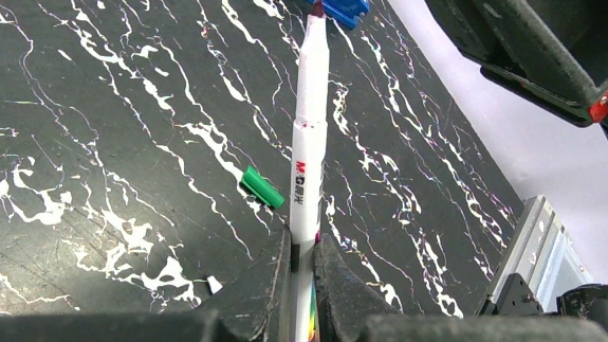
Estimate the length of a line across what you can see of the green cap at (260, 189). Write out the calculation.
True size ≈ 4.0 cm
Opposite edges: (244, 172), (278, 207)
Size in the image = √((278 - 244)² + (207 - 172)²) = 49 px
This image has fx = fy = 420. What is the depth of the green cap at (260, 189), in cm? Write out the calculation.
Depth = focal length × true size / size in the image = 420 × 4.0 / 49 = 34.3 cm
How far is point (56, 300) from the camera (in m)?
0.24
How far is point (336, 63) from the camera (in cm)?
47.6
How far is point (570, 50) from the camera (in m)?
0.11
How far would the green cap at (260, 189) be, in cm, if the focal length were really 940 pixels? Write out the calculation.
Depth = focal length × true size / size in the image = 940 × 4.0 / 49 = 76.7 cm
